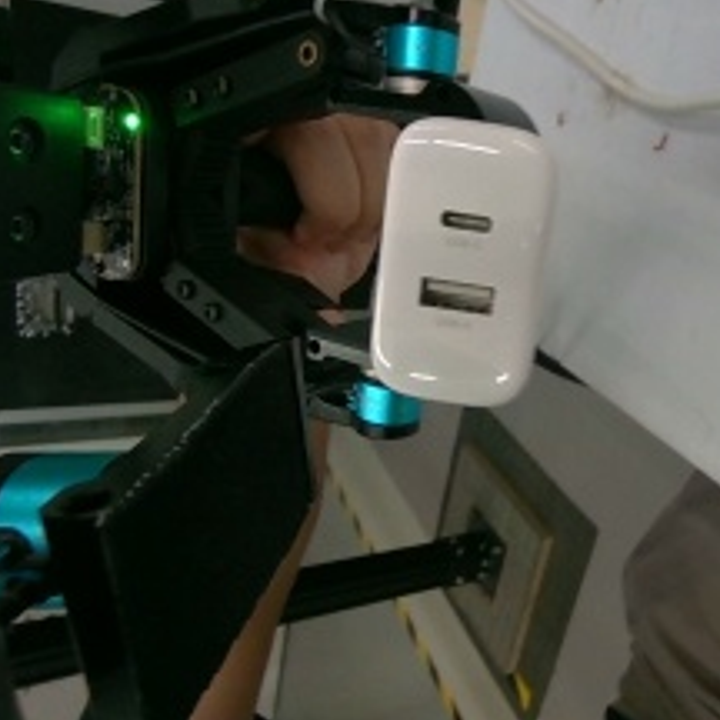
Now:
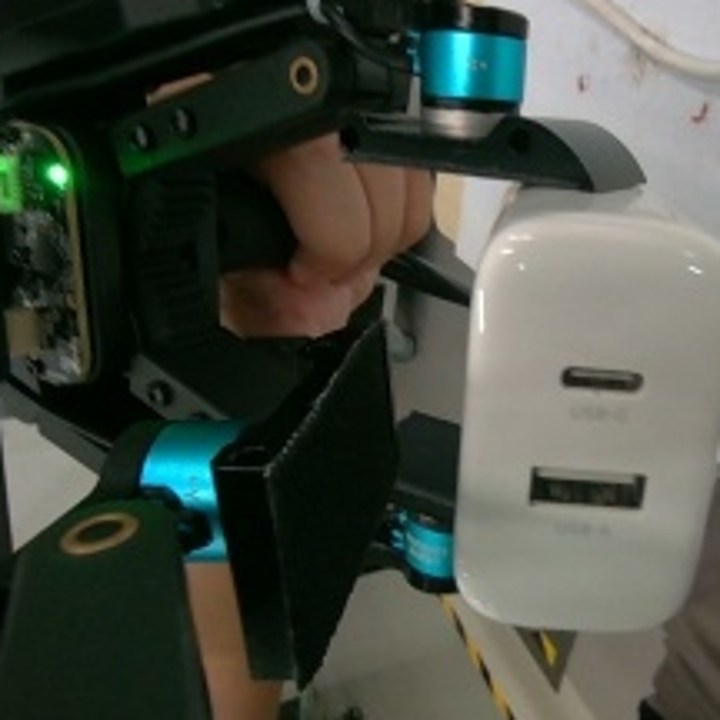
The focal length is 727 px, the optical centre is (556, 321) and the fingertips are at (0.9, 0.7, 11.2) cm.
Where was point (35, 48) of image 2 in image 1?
[125, 34]
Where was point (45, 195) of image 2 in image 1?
[120, 136]
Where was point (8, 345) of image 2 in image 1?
[81, 244]
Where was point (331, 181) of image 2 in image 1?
[331, 158]
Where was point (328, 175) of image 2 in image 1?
[328, 152]
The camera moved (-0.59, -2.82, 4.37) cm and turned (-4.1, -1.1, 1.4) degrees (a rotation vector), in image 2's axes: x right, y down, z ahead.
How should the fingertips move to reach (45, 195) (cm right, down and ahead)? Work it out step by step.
Same point in image 1: (120, 136)
Lens distortion: small
With the camera's turn undone = (120, 136) rotated by (4.1, 1.1, -1.4) degrees = (125, 93)
Shift in y = 93 − 195 = -102 px
Pixels from centre = 93 − 321 = -228 px
Depth = (focal length × move down − pixels from centre × move ahead) / shift = (727 × (-2.82) − (-228) × 4.37) / (-102) = (-2050.14 − (-996.36)) / (-102) = -1053.78 / (-102) = 10.3 cm
Right of the camera = (x − centre x) × depth / focal length = (45 − 556) × 10.3 / 727 = -7.2 cm
Down from the camera = (y − centre y) × depth / focal length = (195 − 321) × 10.3 / 727 = -1.8 cm
From the fingertips = (right, down, depth) − fingertips = (-7.2, -1.8, 10.3) − (0.9, 0.7, 11.2) = (-8.1, -2.5, -0.9) cm
If I closed now, would that point be between the fingertips? no
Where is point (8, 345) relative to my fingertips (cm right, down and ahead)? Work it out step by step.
Same point in image 1: (81, 244)
Lens distortion: small
With the camera's turn undone = (81, 244) rotated by (4.1, 1.1, -1.4) degrees = (94, 204)
Shift in y = 204 − 345 = -141 px
Pixels from centre = 204 − 321 = -117 px
Depth = (focal length × move down − pixels from centre × move ahead) / shift = (727 × (-2.82) − (-117) × 4.37) / (-141) = (-2050.14 − (-511.29)) / (-141) = -1538.85 / (-141) = 10.9 cm
Right of the camera = (x − centre x) × depth / focal length = (8 − 556) × 10.9 / 727 = -8.2 cm
Down from the camera = (y − centre y) × depth / focal length = (345 − 321) × 10.9 / 727 = 0.4 cm
From the fingertips = (right, down, depth) − fingertips = (-8.2, 0.4, 10.9) − (0.9, 0.7, 11.2) = (-9.1, -0.3, -0.3) cm
If I closed now, would that point be between the fingertips? no
